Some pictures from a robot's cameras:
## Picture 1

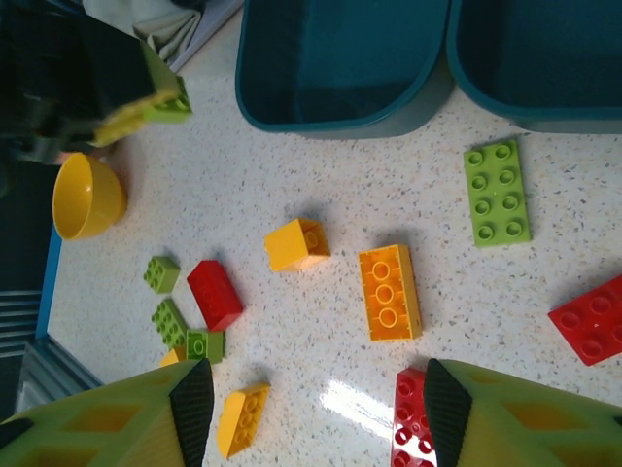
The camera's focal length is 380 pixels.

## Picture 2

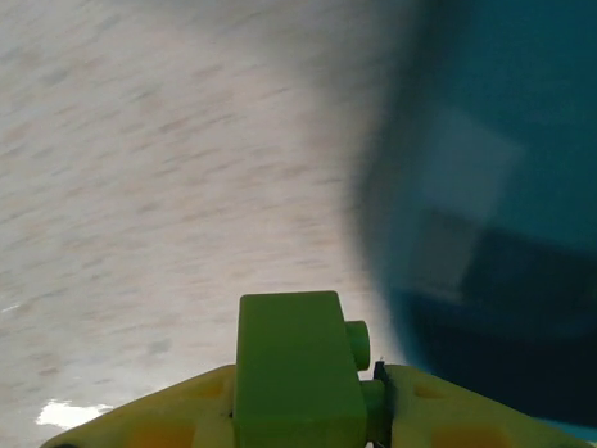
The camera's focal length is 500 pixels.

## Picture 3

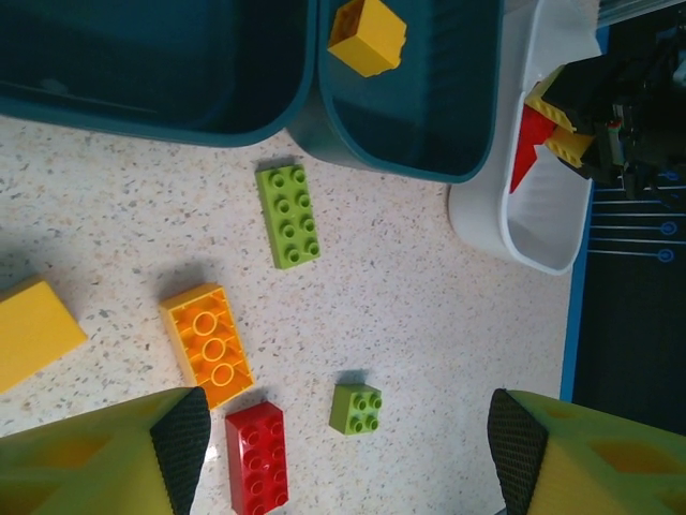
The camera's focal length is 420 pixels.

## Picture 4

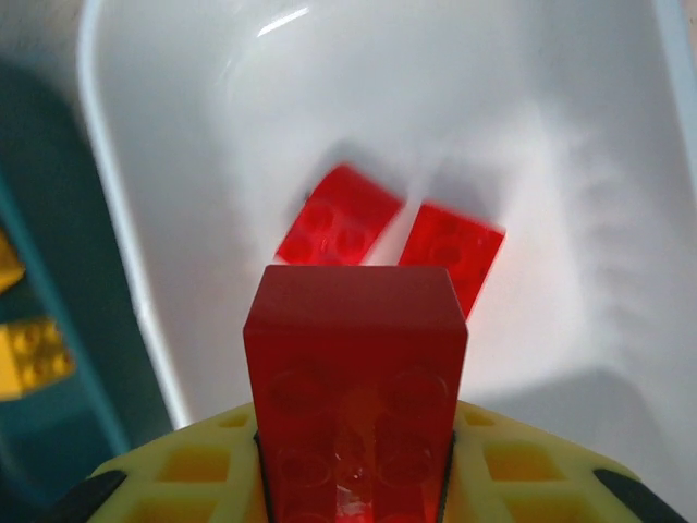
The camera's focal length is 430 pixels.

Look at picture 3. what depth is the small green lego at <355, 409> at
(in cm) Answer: roughly 30.4 cm
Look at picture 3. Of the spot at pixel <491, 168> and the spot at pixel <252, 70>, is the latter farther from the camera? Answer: no
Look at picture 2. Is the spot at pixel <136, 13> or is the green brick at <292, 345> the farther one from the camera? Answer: the spot at pixel <136, 13>
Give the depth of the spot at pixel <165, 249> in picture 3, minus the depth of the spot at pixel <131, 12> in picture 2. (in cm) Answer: 6.1 cm
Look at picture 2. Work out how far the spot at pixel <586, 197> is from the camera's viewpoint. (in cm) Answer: roughly 21.8 cm
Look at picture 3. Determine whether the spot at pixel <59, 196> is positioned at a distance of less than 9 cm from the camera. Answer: no
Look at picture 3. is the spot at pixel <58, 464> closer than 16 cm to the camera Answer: yes
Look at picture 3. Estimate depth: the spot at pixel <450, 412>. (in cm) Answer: roughly 41.6 cm
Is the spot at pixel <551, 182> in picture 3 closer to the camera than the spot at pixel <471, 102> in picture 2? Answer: no
